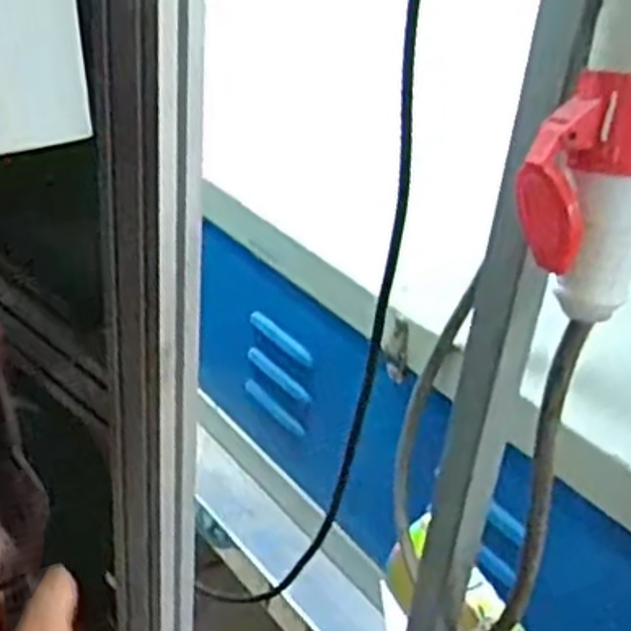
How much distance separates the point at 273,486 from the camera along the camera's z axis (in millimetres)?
1147

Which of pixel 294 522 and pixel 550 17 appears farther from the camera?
pixel 294 522

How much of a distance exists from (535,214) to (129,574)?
0.395m

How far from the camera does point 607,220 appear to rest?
0.495 metres

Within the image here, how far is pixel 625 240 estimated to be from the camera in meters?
0.501

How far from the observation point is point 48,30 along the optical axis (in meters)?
0.356

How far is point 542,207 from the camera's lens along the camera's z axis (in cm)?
49.6

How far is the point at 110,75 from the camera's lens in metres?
0.526

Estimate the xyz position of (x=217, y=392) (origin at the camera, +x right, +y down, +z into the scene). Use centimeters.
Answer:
(-12.5, 9.9, 118.7)

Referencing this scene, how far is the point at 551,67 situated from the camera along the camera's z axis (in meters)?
0.522

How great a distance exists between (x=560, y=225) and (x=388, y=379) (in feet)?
1.438

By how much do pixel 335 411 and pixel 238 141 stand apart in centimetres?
29.3

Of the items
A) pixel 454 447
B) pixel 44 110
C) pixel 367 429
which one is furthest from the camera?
pixel 367 429

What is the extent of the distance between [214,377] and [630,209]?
0.762m

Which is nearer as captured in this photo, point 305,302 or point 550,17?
point 550,17

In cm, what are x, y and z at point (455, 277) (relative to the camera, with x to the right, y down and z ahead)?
(11.4, -2.8, 79.2)

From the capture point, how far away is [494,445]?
25.28 inches

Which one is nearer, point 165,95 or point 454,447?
point 165,95

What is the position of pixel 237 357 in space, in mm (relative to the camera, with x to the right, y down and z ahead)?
(-96, 53, 1140)

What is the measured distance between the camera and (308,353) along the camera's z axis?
1.017 m

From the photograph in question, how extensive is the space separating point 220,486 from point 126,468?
0.553m

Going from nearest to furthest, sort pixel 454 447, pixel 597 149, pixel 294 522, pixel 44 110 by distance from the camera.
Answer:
pixel 44 110, pixel 597 149, pixel 454 447, pixel 294 522

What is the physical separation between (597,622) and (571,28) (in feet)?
1.491
